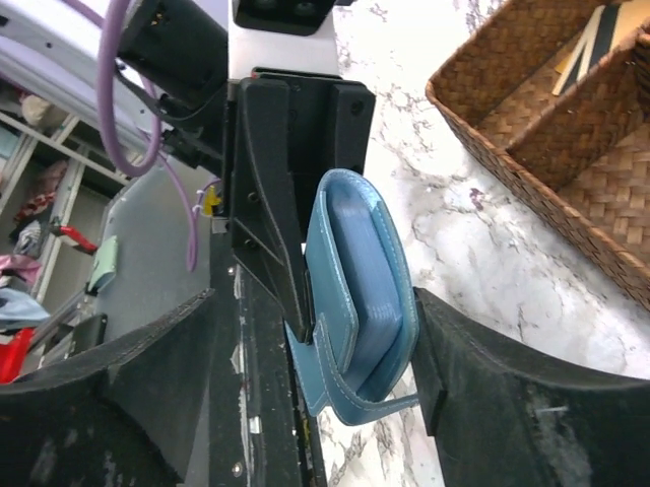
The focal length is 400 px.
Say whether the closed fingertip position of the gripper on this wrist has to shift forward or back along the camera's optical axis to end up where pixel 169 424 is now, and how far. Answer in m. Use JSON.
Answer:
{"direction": "back", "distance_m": 0.046}

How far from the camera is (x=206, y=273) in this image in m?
0.576

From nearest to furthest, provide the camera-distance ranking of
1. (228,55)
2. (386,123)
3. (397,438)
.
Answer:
(228,55), (397,438), (386,123)

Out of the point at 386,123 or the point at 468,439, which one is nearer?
the point at 468,439

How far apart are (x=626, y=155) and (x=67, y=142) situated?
2924 millimetres

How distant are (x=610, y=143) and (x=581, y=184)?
0.033m

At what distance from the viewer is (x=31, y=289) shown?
1.920m

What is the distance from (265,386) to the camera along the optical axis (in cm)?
41.0

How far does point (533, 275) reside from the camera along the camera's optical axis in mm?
282

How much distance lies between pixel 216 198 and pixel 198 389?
55.1cm

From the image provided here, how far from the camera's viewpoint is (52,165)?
2.719 metres

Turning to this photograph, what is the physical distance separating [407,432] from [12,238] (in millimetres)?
2818

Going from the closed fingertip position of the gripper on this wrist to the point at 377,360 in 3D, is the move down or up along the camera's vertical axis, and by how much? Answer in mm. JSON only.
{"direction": "down", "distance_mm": 23}

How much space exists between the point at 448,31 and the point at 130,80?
0.343 metres

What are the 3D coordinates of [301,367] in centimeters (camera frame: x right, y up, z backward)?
(-1.4, -6.2, -20.4)

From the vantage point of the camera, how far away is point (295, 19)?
19.0 centimetres

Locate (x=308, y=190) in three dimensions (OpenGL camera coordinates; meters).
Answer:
(-0.011, 0.032, -0.224)

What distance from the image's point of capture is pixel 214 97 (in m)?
0.255

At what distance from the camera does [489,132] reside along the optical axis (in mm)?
354

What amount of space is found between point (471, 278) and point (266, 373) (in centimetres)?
23.3

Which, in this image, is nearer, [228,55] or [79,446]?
[79,446]

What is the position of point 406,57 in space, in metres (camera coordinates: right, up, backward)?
(0.095, 0.229, -0.479)

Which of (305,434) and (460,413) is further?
(305,434)

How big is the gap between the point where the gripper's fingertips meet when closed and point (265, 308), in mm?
323

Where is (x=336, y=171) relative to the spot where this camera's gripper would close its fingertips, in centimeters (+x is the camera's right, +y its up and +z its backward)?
(0.9, 4.9, -1.1)

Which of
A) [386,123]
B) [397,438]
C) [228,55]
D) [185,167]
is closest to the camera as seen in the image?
[228,55]

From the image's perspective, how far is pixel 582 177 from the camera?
28.6 centimetres
